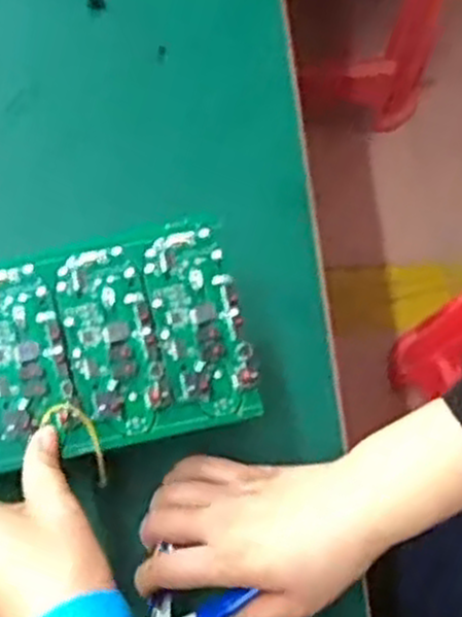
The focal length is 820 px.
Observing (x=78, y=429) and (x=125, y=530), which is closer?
(x=78, y=429)

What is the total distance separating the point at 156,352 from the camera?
0.432m

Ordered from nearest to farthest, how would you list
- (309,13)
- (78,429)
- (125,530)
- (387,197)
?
1. (78,429)
2. (125,530)
3. (309,13)
4. (387,197)

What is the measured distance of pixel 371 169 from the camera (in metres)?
1.445

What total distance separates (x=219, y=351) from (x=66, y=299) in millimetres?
85

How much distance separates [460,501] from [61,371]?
205 mm

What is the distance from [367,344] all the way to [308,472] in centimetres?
85.4

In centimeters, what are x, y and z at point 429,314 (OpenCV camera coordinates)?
(29.2, 1.7, 130.6)

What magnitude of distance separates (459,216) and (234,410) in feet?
3.978

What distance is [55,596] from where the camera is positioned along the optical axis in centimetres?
33.3

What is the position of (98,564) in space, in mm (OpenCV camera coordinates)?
(-58, 114, 349)

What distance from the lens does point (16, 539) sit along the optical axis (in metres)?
0.344

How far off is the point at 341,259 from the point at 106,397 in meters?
1.081

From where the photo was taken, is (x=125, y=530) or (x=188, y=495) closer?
(x=188, y=495)

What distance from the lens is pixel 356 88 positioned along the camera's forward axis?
130.8cm

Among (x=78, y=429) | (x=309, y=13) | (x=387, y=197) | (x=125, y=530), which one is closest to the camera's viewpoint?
(x=78, y=429)

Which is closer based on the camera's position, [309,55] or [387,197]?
[309,55]

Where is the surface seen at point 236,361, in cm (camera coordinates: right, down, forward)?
(0.2, 2.9, 43.9)

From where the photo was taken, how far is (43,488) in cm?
37.1

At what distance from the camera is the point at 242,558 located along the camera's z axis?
41.5 centimetres

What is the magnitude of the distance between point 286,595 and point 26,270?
0.718 ft

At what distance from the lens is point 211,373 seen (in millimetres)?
437

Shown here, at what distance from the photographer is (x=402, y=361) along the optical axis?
129.4 cm
